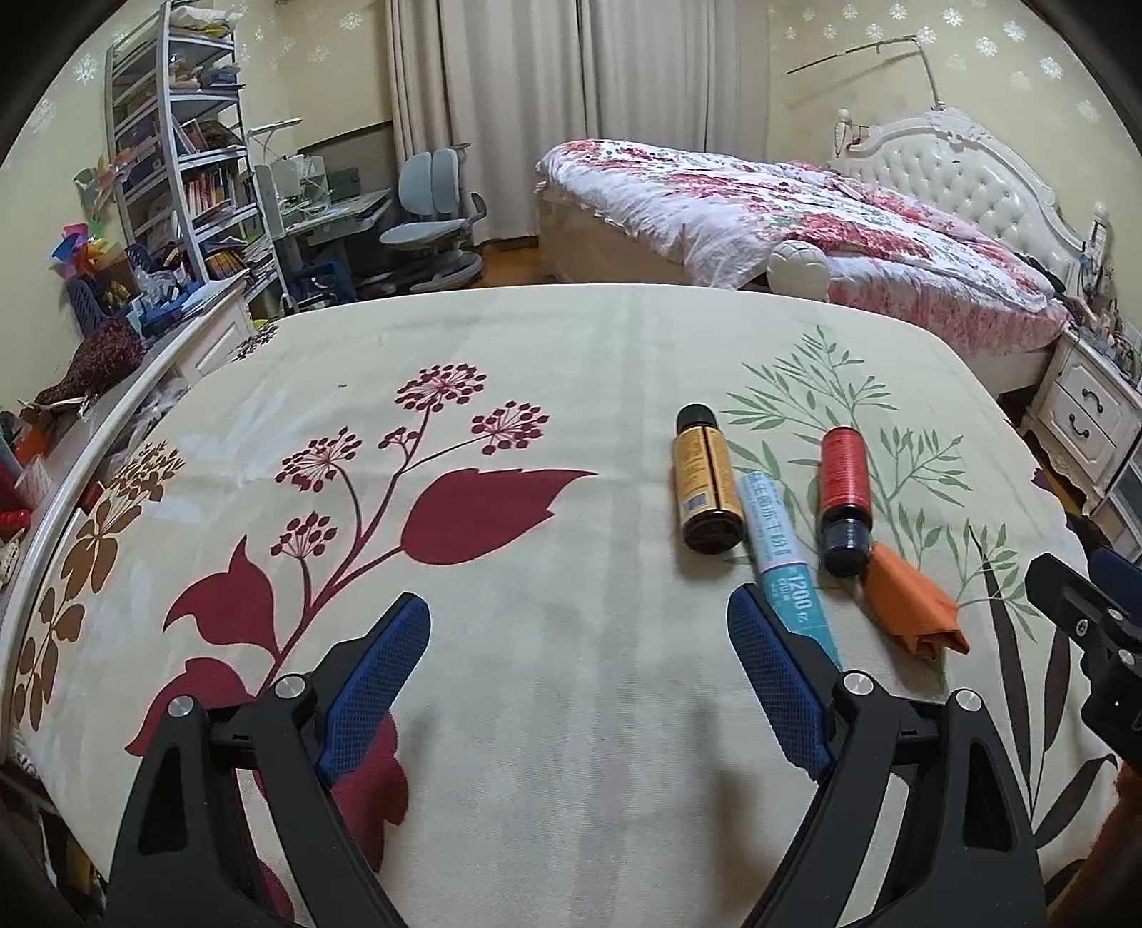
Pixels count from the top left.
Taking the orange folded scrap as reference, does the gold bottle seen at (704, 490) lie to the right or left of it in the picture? left
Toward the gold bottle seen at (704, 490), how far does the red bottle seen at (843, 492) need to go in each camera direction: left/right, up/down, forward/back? left by 6.1 cm; up by 0.1 cm; forward by 0.3 cm
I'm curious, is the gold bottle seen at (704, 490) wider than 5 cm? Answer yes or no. no
